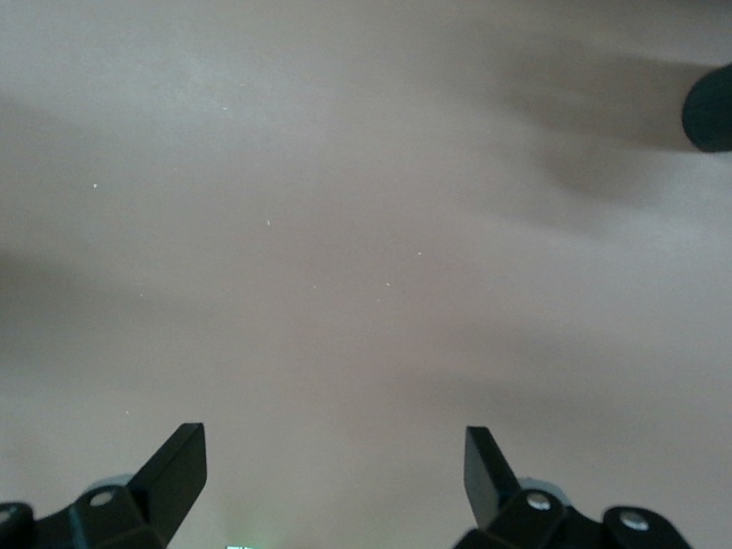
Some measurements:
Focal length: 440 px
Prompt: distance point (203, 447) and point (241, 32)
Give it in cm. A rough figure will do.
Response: ~50 centimeters

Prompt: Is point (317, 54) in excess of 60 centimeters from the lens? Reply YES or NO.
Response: NO

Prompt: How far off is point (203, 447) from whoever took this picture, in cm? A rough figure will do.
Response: ~15 centimeters

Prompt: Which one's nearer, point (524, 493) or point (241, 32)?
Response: point (524, 493)

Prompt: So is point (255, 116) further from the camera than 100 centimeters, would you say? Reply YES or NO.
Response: NO

